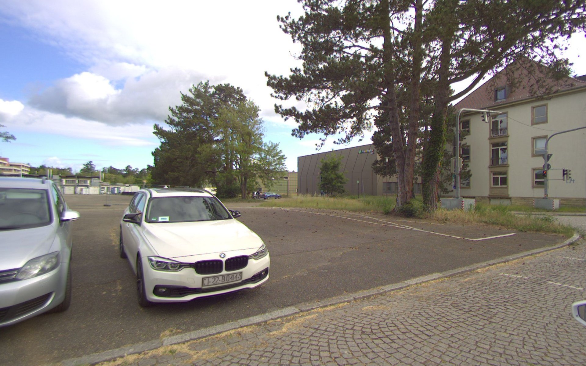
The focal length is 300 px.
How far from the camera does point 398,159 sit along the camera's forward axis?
16.5 metres

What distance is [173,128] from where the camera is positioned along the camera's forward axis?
157 ft

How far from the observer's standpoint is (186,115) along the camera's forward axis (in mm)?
48412

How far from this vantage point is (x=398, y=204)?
639 inches

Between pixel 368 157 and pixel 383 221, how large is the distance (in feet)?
148

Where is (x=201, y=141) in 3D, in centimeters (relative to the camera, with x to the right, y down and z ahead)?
(-1479, -664, 4765)

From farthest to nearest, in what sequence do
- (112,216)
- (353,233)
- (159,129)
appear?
(159,129), (112,216), (353,233)

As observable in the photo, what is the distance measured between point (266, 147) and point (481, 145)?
2892cm

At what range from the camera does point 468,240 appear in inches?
364

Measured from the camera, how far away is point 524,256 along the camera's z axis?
744 cm

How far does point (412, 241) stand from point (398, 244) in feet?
2.06

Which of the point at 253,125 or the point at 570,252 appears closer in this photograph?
the point at 570,252

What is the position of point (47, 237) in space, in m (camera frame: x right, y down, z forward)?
(-3.00, 0.61, 3.65)

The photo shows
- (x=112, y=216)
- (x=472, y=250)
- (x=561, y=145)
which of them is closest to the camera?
(x=472, y=250)

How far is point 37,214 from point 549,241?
12.5 metres

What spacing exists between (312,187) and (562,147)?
4683cm

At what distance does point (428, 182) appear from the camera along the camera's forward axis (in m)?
16.2

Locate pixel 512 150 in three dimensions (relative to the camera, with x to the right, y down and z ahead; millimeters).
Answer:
(26278, -3997, 36343)

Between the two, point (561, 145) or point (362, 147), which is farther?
point (362, 147)

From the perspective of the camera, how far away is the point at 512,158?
36.2 meters

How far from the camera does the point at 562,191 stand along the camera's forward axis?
32.3 meters

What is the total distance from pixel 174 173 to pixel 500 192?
42.9 m

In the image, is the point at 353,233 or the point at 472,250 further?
the point at 353,233
